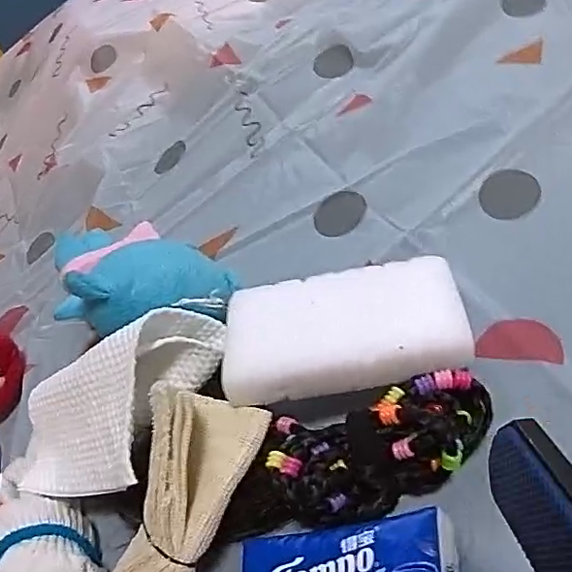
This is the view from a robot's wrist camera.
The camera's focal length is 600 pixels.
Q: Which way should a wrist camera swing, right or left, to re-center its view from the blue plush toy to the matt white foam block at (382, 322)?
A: right
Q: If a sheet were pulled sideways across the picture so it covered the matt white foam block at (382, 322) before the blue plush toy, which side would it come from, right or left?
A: right
